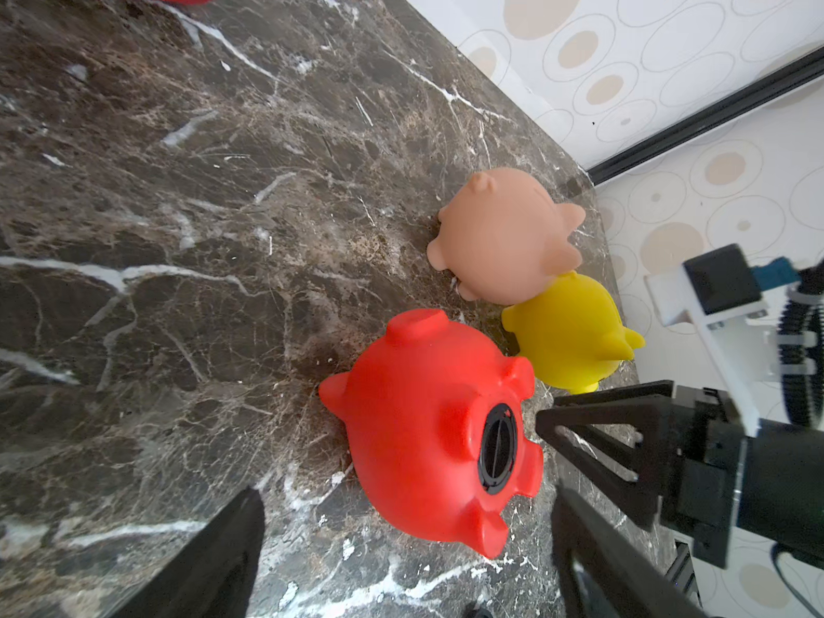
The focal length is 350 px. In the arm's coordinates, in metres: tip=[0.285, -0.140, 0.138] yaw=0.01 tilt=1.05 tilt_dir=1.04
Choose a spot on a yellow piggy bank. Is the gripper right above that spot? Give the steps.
Yellow piggy bank: at (574, 340)
Where the gripper would land: (243, 483)
Error right in the image ≈ 0.262 m
Error up in the image ≈ 0.106 m
Image right, in the arm's axes = (cos(yaw), sin(yaw)) = (cos(0.01), sin(0.01)) = (1.000, 0.010)
Image up, in the arm's axes = (-sin(yaw), cos(yaw)) = (-0.010, 1.000)
Move = error right · image right + error up · image up = 0.262 · (1.000, 0.010) + 0.106 · (-0.010, 1.000) = (0.261, 0.109) m
Target = tip + move = (0.285, -0.140) + (0.261, 0.109) = (0.546, -0.031) m
Distance to move = √(0.261² + 0.109²) = 0.283 m
Lined up (within 0.02 m)? 0.283 ≥ 0.02, so no
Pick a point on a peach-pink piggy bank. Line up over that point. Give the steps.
Peach-pink piggy bank: at (502, 243)
Where the gripper would land: (243, 483)
Error right in the image ≈ 0.150 m
Error up in the image ≈ 0.161 m
Image right, in the arm's axes = (cos(yaw), sin(yaw)) = (cos(0.01), sin(0.01)) = (1.000, 0.010)
Image up, in the arm's axes = (-sin(yaw), cos(yaw)) = (-0.010, 1.000)
Move = error right · image right + error up · image up = 0.150 · (1.000, 0.010) + 0.161 · (-0.010, 1.000) = (0.148, 0.163) m
Target = tip + move = (0.285, -0.140) + (0.148, 0.163) = (0.433, 0.023) m
Distance to move = √(0.148² + 0.163²) = 0.220 m
Lined up to begin with (within 0.02 m)? 0.220 ≥ 0.02, so no
